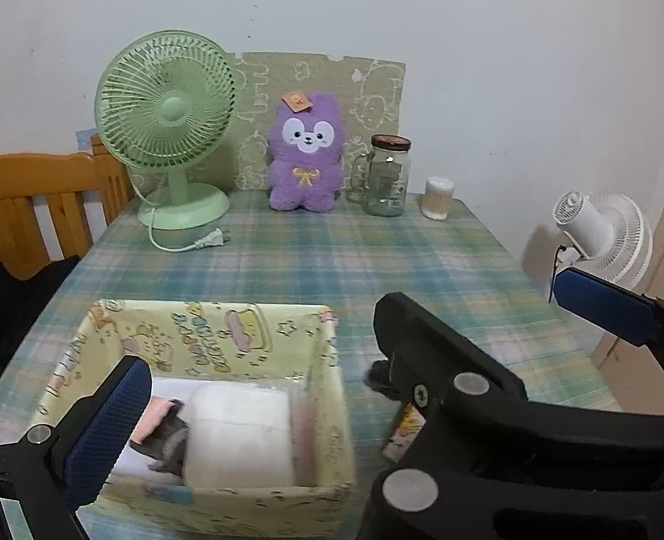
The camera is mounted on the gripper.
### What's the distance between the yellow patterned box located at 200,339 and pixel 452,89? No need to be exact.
Approximately 66 cm.

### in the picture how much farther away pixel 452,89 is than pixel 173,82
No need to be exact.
24 cm, approximately.

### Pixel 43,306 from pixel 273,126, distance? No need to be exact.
Straight line: 67 cm.

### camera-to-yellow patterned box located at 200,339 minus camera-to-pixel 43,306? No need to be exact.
Looks like -36 cm.

